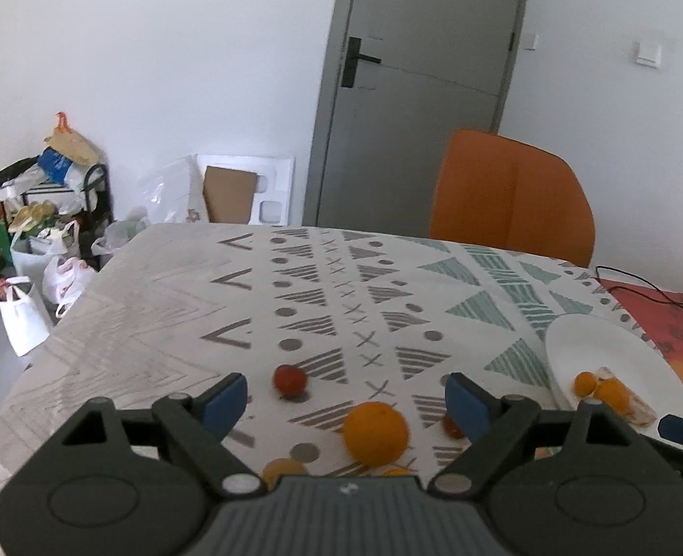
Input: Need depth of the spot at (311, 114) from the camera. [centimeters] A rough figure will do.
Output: About 145 centimetres
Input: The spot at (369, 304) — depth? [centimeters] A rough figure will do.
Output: About 34 centimetres
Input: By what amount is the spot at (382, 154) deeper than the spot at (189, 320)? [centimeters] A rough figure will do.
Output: About 129 centimetres
